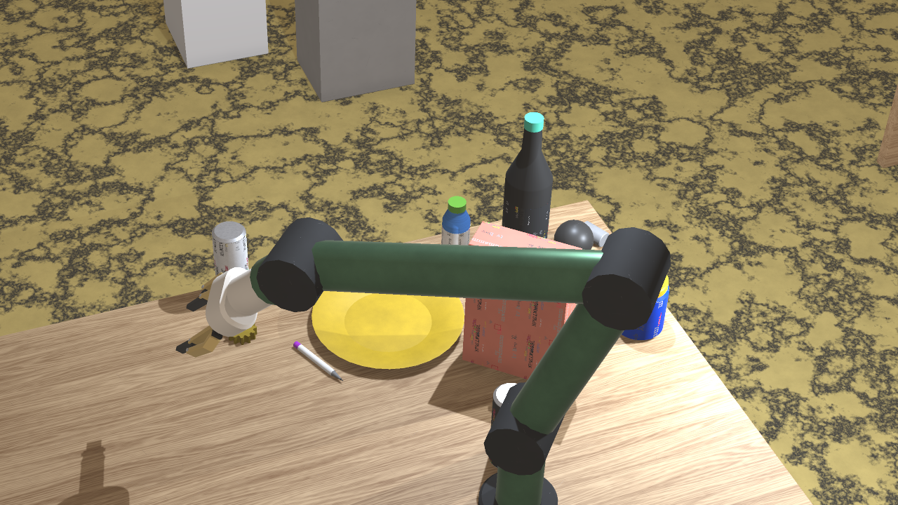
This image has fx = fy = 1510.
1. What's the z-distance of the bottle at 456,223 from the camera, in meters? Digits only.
2.46
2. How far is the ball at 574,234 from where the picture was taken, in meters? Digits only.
2.50
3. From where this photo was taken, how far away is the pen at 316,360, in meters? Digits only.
2.33
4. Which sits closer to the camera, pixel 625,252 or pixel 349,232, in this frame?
pixel 625,252
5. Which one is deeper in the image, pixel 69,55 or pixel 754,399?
pixel 69,55
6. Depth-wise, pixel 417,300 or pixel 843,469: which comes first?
pixel 417,300
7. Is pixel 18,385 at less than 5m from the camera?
Yes.
